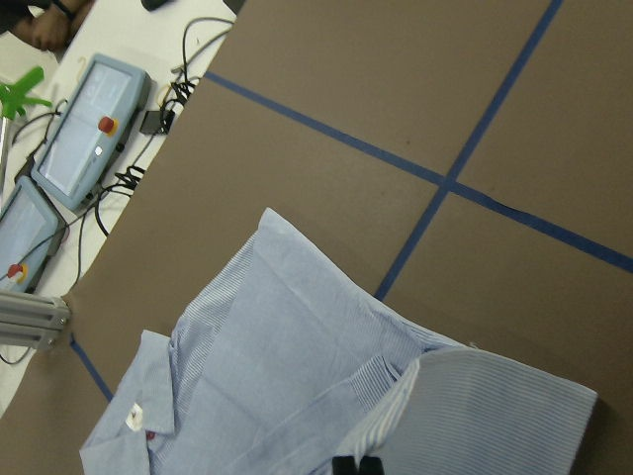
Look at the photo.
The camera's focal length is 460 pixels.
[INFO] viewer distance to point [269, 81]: 56.9 centimetres
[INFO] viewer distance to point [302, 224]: 47.6 centimetres
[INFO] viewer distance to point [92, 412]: 55.4 centimetres
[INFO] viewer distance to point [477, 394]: 30.0 centimetres
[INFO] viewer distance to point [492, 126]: 40.2 centimetres
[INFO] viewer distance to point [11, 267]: 87.5 centimetres
